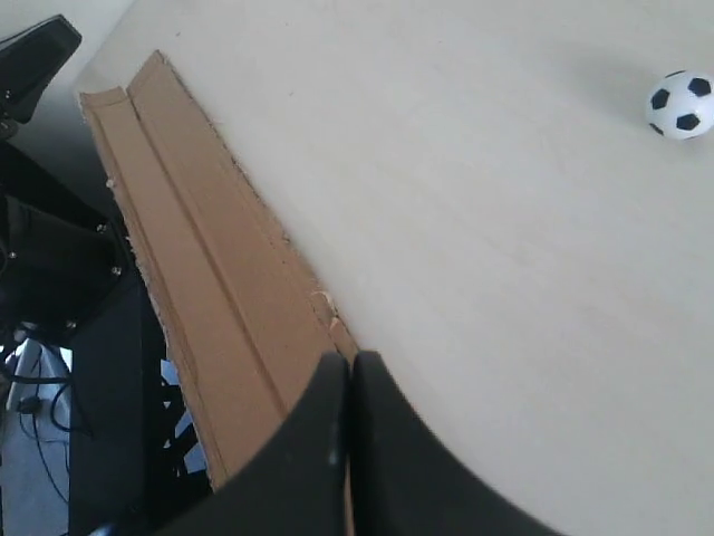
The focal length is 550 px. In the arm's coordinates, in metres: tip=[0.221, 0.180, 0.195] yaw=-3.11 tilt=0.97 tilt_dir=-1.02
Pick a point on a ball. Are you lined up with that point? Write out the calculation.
Ball: at (679, 106)
Going straight down, the gripper lands at: (589, 461)
Error right in the image ~ 0.077 m
Error up in the image ~ 0.165 m
Image right, in the arm's axes = (cos(yaw), sin(yaw)) = (cos(-3.11), sin(-3.11)) = (-1.000, -0.032)
Image up, in the arm's axes = (-sin(yaw), cos(yaw)) = (0.032, -1.000)
Move = error right * image right + error up * image up = 0.077 * (-1.000, -0.032) + 0.165 * (0.032, -1.000) = (-0.072, -0.167) m
Target = tip + move = (0.221, 0.180) + (-0.072, -0.167) = (0.149, 0.013) m
Distance to move = sqrt((-0.072)**2 + (-0.167)**2) = 0.182 m
Lined up (within 0.02 m)? 0.182 >= 0.02, so no
